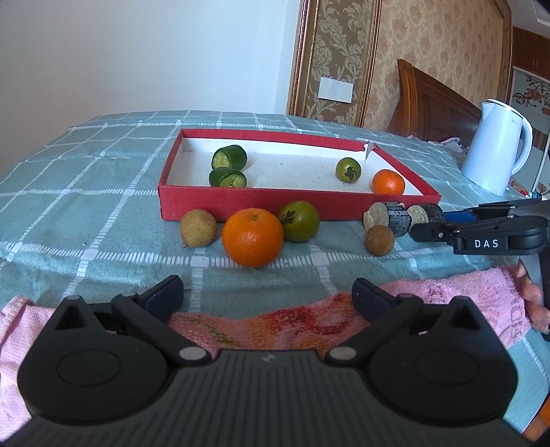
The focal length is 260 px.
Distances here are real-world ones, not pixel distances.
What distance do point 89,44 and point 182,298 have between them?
2.962 ft

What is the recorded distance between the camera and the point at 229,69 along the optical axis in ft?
2.620

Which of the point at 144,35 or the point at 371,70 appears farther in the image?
the point at 371,70

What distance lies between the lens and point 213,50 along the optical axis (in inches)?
28.94

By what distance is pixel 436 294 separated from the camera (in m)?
0.136

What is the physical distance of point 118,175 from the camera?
0.892ft

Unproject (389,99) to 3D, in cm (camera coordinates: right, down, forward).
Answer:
(62.4, -60.3, 110.6)

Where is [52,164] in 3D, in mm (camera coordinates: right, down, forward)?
(-329, -80, 281)

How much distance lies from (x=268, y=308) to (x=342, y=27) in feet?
3.446

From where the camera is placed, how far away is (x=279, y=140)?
0.371 meters

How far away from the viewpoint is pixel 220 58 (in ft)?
2.501

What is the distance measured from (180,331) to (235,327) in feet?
0.091

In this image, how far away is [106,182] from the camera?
0.256m

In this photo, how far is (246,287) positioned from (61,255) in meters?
0.148

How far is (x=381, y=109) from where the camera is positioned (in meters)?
1.116

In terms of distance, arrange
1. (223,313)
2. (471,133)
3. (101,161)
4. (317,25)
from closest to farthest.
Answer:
(223,313)
(101,161)
(317,25)
(471,133)

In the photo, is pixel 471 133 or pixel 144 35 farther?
pixel 471 133

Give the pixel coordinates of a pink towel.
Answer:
(447, 292)
